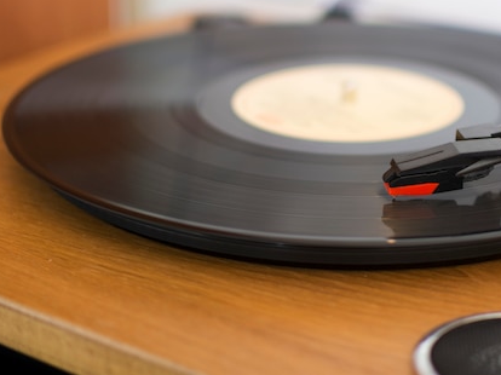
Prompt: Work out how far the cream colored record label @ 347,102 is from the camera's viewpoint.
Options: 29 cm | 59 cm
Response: 59 cm

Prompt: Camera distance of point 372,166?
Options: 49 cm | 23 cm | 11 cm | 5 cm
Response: 49 cm

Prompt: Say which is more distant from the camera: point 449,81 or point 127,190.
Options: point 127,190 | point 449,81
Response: point 449,81

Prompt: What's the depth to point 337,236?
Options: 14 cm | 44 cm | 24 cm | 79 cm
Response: 44 cm

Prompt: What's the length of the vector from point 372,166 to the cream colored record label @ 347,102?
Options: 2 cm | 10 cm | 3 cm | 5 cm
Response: 10 cm

